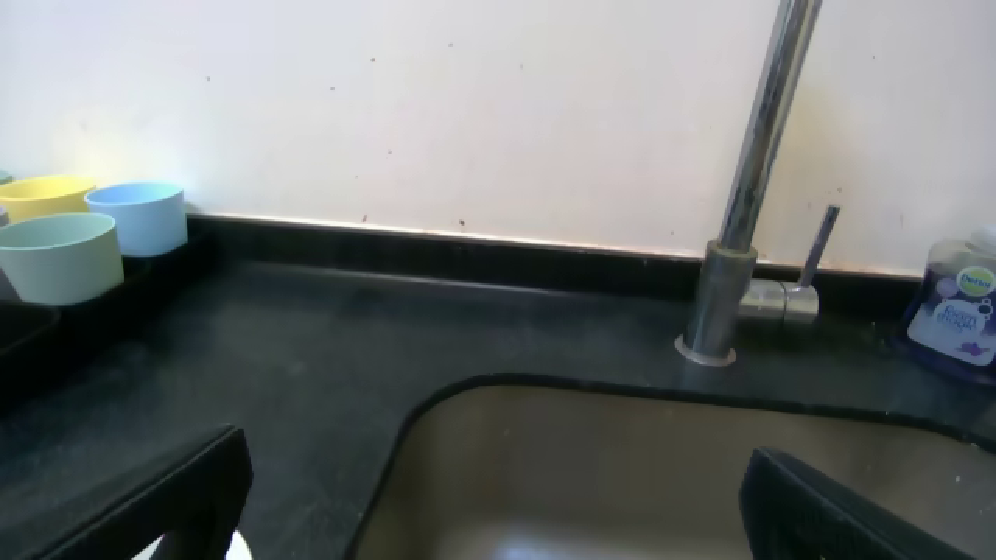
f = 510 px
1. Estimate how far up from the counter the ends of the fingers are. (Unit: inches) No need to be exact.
6
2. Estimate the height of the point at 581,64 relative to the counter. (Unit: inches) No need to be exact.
8
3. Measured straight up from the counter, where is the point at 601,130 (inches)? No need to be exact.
6
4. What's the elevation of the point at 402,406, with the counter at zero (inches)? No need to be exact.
0
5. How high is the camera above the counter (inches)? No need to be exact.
9
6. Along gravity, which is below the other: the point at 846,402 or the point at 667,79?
point at 846,402
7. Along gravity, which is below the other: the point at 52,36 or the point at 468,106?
point at 468,106
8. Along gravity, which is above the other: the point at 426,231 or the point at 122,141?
point at 122,141
